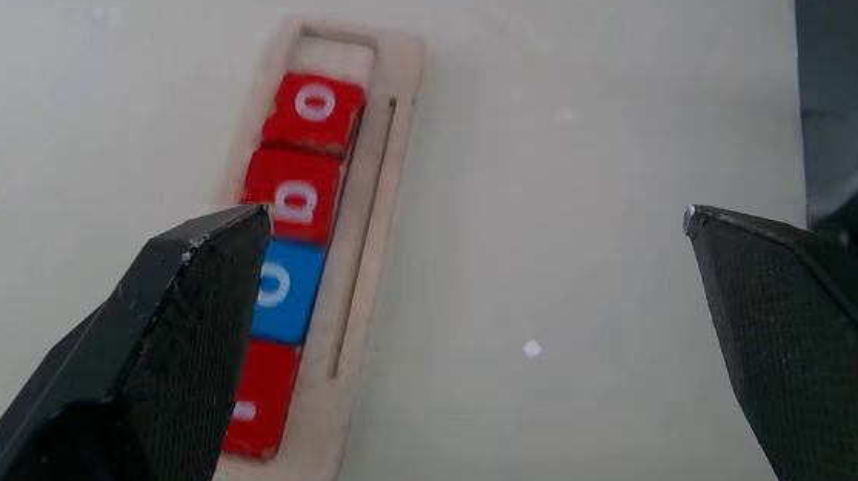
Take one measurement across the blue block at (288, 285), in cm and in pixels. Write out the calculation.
Physical size ≈ 3.1 cm
Edge pixels: (278, 340), (297, 244)
Apparent size = √((297 - 278)² + (340 - 244)²) = 98 px
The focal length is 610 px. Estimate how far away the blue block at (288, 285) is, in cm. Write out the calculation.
Depth = focal length × physical size / apparent size = 610 × 3.1 / 98 = 19.3 cm
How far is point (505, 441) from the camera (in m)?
0.182
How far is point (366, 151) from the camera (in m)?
0.220
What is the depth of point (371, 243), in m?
0.204
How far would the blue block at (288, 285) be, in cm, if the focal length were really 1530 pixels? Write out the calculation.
Depth = focal length × physical size / apparent size = 1530 × 3.1 / 98 = 48.4 cm
